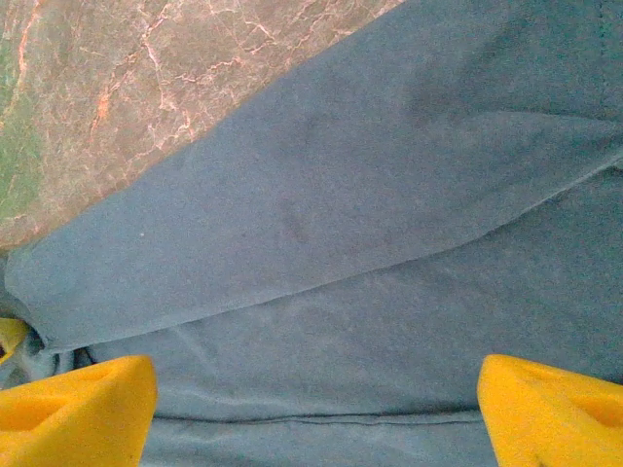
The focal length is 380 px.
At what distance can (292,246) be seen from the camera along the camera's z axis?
19.4 cm

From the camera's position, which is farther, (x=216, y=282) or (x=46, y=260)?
(x=46, y=260)

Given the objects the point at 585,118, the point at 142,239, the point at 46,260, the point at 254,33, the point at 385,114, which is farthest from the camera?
the point at 46,260

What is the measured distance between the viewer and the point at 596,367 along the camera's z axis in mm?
136

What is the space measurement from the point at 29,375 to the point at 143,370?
13.81 inches

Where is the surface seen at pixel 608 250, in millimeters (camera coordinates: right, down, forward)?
(100, 7, 128)

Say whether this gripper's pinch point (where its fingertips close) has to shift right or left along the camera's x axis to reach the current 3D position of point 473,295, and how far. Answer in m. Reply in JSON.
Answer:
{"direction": "right", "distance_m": 0.064}

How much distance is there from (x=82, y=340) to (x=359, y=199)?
276 millimetres

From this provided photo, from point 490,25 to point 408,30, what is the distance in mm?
30

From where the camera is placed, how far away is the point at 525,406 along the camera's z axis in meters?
0.07

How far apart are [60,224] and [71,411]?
0.30 metres

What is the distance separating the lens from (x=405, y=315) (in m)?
0.17

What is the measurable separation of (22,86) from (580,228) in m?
0.39

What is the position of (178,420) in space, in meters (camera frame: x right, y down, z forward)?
(-0.100, 0.139, 0.275)

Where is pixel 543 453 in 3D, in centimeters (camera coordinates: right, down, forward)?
(4.2, 4.1, 6.9)

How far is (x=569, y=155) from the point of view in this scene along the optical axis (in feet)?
0.42

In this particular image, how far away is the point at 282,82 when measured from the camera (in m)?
0.18

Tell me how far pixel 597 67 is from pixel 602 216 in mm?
49

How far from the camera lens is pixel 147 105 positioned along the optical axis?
23.6 centimetres

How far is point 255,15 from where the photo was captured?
185 millimetres

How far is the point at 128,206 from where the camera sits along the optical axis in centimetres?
25.1

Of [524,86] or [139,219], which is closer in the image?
[524,86]

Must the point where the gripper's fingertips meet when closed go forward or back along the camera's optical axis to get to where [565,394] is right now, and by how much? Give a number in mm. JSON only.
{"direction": "back", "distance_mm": 23}

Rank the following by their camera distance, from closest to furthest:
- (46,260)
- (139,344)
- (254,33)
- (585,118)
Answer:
(585,118) < (254,33) < (139,344) < (46,260)

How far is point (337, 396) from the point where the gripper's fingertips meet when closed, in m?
0.12

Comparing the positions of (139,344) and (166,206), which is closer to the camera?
(166,206)

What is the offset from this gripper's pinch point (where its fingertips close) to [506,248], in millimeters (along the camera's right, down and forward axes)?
(73, -28, 51)
